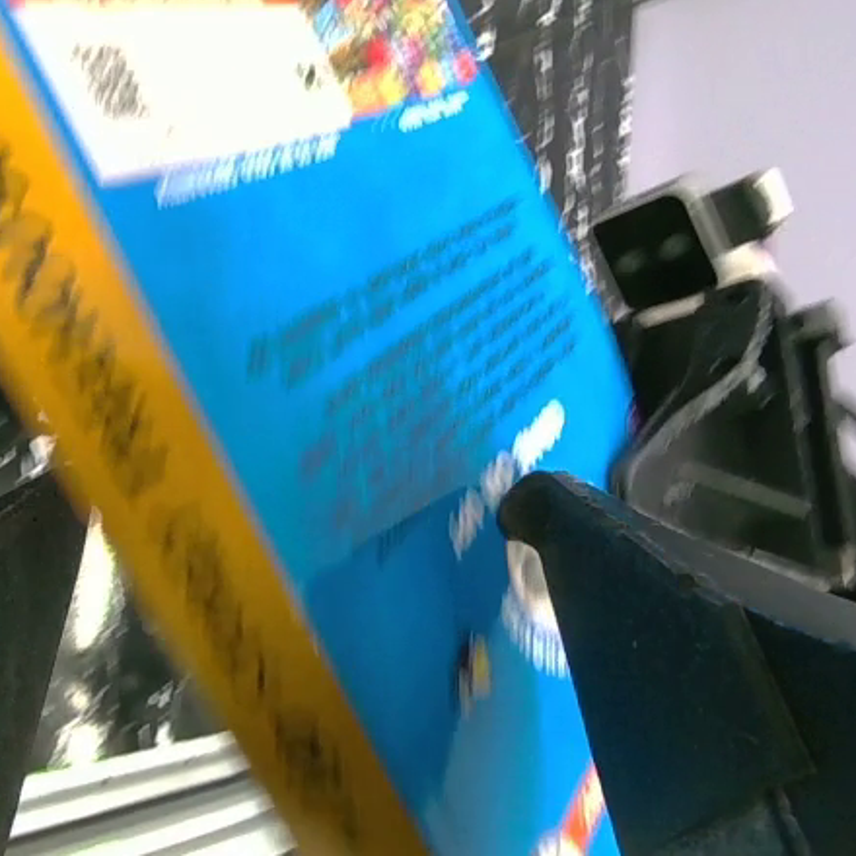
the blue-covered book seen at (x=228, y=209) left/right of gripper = Left
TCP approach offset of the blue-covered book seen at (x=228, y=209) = 0.4 inches
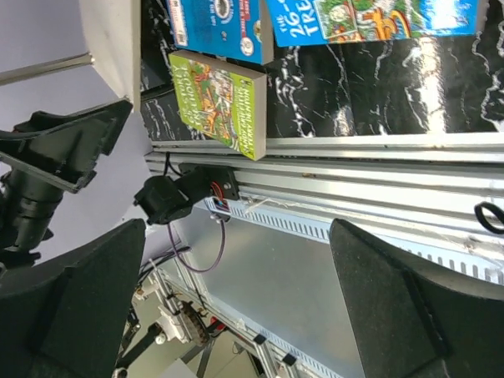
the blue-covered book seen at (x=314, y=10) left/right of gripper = Right
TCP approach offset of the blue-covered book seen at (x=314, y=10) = 10.0 inches
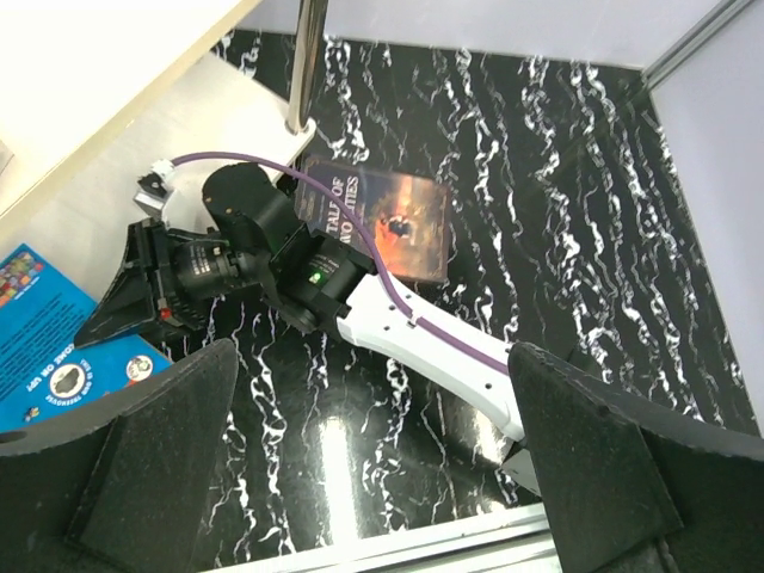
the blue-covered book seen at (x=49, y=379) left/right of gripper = Left
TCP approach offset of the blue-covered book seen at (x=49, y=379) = 4.6 inches
